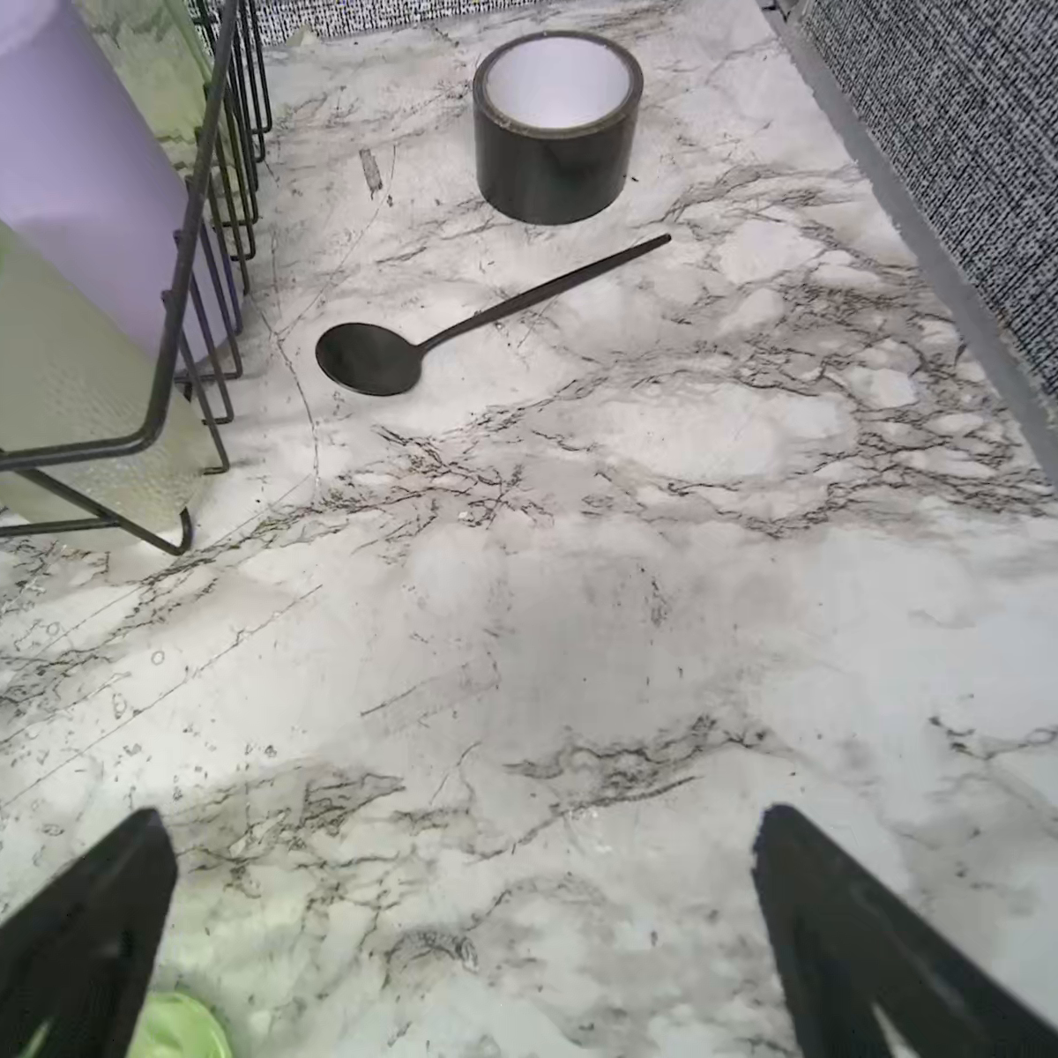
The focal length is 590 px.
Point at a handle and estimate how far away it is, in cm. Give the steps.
Position in the image: (592, 270)
Edge pixels: (417, 347), (670, 236)
Span in the image = sqrt((670 - 417)**2 + (347 - 236)**2) = 276 px
Actual span ~ 15.7 cm
Distance from the camera = focal length * actual span / span in the image = 590 * 15.7 / 276 = 33.6 cm
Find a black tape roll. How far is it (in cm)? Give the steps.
Position in the image: (551, 170)
Edge pixels: (475, 127), (634, 127)
Span in the image = 634 - 475 = 159 px
Actual span ~ 8.5 cm
Distance from the camera = focal length * actual span / span in the image = 590 * 8.5 / 159 = 31.5 cm
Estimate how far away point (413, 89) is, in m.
0.41
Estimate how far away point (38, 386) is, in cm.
18.2
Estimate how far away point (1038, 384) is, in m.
0.30
